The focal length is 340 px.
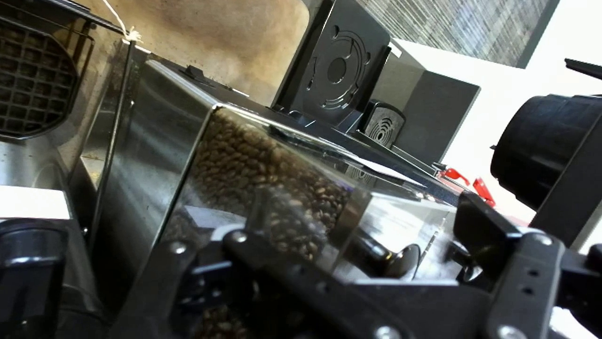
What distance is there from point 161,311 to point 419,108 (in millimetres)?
911

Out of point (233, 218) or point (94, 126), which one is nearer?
point (233, 218)

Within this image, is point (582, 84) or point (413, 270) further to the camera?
point (582, 84)

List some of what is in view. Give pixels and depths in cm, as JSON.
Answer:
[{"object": "black lid knob", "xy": [404, 261], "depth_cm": 18.3}]

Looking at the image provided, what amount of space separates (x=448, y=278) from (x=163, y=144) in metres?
0.264

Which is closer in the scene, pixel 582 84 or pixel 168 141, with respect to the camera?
pixel 168 141

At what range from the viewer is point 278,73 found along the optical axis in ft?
1.987

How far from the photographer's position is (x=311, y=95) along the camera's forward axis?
0.667 meters

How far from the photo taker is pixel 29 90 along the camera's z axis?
31.7cm

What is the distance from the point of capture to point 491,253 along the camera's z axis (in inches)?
5.18

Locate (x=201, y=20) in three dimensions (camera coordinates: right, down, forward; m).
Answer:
(-0.142, -0.209, 0.487)

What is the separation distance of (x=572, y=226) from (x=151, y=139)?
1.340 ft

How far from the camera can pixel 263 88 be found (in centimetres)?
60.0

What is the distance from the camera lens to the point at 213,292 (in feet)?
0.379

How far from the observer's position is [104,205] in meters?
0.353

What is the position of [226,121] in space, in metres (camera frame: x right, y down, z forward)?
(-0.053, -0.034, 0.245)

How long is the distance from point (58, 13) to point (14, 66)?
0.061 meters

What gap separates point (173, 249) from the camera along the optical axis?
10.5 centimetres
